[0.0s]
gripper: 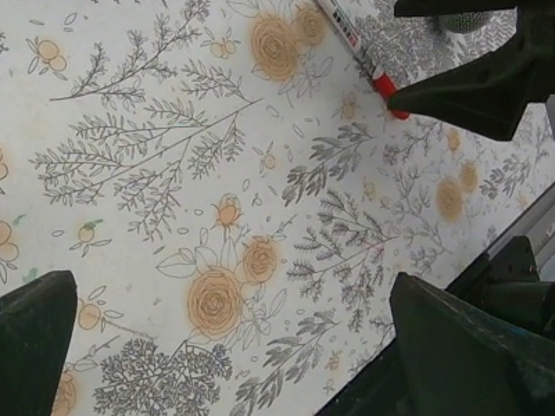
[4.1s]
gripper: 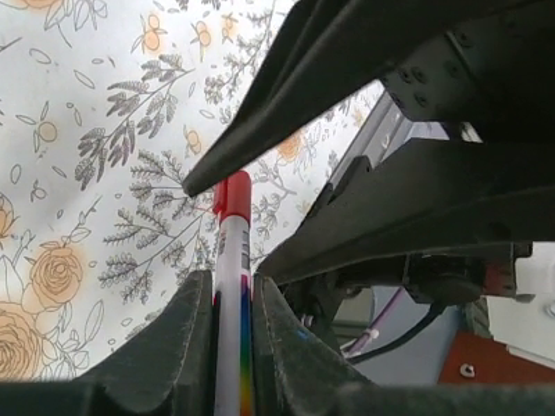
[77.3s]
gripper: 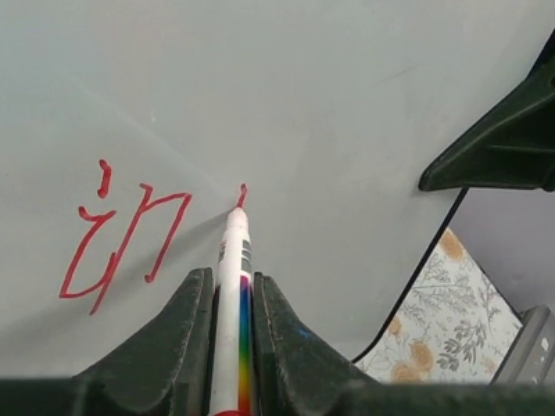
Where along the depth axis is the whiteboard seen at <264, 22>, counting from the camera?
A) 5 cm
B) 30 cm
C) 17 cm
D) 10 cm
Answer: C
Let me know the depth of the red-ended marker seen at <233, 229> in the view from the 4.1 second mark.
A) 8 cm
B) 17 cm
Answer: B
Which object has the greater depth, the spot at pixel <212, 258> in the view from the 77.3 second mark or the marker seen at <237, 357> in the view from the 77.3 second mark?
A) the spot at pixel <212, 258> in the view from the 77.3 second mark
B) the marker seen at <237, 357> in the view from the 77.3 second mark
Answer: A
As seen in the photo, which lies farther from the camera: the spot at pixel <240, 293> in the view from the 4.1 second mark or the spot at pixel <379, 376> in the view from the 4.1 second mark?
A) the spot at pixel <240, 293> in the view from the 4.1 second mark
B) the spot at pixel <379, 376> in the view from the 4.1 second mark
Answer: B
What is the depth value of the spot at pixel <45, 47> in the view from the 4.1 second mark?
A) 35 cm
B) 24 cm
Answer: B
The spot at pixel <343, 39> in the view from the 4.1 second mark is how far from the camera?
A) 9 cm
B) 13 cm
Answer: B
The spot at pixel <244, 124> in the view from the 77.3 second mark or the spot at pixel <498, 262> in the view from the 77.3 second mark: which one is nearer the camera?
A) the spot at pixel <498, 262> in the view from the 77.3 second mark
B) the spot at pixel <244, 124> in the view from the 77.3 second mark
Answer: B
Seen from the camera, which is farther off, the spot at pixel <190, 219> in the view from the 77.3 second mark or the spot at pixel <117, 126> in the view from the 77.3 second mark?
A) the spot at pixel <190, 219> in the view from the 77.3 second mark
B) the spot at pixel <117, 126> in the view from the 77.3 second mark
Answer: A
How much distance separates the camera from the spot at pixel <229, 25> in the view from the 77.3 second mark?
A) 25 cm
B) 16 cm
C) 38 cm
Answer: B
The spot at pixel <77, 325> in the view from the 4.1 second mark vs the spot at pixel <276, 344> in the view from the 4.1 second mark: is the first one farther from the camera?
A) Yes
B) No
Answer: A
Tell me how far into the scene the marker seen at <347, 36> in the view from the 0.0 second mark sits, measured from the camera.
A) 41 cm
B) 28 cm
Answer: A
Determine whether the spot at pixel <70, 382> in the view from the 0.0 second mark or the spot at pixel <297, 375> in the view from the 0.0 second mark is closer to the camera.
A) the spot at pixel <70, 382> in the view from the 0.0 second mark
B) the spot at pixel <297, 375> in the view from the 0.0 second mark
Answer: A
